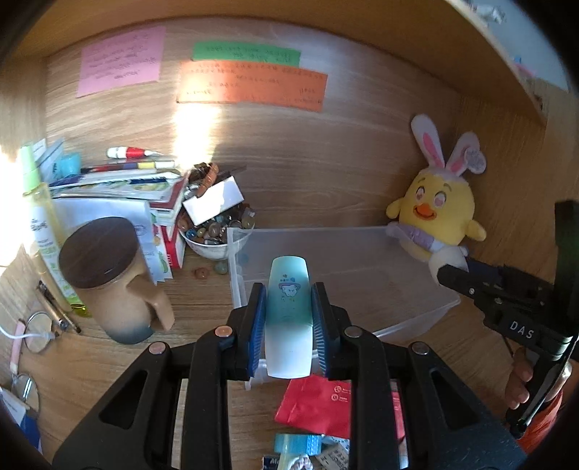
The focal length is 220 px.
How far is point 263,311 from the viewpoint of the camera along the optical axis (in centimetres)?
9.9

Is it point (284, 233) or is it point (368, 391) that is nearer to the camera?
point (368, 391)

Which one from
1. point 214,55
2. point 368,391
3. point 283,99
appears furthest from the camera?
point 283,99

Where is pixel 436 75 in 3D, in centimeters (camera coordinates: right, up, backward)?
(27.9, 30.0, -26.9)

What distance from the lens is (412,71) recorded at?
270 millimetres

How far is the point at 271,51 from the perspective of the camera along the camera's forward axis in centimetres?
22.4

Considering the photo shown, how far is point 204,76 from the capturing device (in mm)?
225

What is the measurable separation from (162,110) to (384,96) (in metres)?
0.346

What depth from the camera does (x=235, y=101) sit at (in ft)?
0.848

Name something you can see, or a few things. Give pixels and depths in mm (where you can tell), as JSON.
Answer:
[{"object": "clear plastic box", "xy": [416, 322]}, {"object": "lidded mug", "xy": [112, 282], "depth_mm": 131}, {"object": "yellow plush chick", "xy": [436, 213], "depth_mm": 314}, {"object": "bottle", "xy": [40, 224]}, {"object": "red packet", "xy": [318, 401], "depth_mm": 146}]

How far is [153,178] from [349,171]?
30.8cm

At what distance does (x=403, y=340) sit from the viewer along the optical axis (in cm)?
22.7

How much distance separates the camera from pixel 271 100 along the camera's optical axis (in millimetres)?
271

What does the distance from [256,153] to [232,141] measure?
4.1cm

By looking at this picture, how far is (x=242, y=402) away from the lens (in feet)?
0.530

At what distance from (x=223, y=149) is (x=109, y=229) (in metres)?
0.196

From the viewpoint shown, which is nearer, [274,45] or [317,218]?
[274,45]

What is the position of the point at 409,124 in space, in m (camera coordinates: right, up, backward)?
(0.223, 0.205, -0.334)
